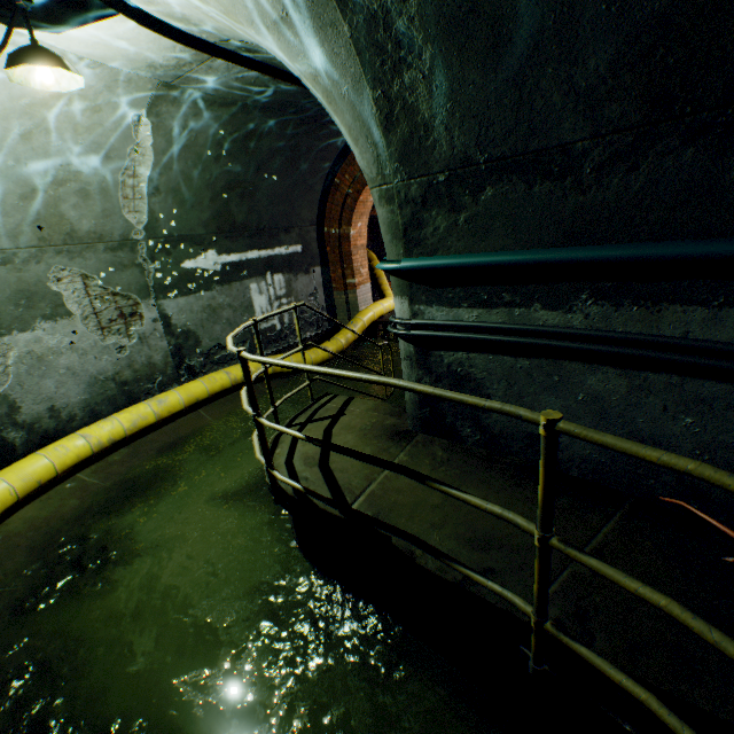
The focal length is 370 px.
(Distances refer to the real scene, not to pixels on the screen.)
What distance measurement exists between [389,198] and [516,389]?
5.88 ft

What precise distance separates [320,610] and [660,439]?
2.77 metres

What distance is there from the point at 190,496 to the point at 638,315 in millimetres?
5069

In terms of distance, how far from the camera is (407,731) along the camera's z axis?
2268 millimetres

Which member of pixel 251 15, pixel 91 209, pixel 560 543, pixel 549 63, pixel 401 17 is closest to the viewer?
pixel 560 543

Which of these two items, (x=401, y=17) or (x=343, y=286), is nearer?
(x=401, y=17)

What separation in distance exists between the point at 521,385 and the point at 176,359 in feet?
18.9

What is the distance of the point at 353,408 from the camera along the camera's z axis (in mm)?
4332

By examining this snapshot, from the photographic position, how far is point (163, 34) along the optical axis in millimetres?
3248

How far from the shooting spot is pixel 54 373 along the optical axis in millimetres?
4879

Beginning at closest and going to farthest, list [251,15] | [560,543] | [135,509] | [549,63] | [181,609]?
1. [560,543]
2. [549,63]
3. [251,15]
4. [181,609]
5. [135,509]

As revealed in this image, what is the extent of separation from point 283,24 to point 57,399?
203 inches

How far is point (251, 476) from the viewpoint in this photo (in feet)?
16.4

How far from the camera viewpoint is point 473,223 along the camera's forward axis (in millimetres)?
2590

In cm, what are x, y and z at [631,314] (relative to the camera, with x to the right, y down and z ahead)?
(158, -31, 219)

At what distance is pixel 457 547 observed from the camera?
230cm

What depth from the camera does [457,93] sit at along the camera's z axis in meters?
2.20

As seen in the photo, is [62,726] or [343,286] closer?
[62,726]

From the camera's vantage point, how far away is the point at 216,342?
7.01m

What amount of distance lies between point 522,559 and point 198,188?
6.67 metres

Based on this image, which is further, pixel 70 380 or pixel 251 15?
pixel 70 380

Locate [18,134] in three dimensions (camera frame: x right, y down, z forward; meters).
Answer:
(-3.66, -2.44, 3.86)

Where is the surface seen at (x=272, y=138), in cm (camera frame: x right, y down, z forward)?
(-160, -387, 620)
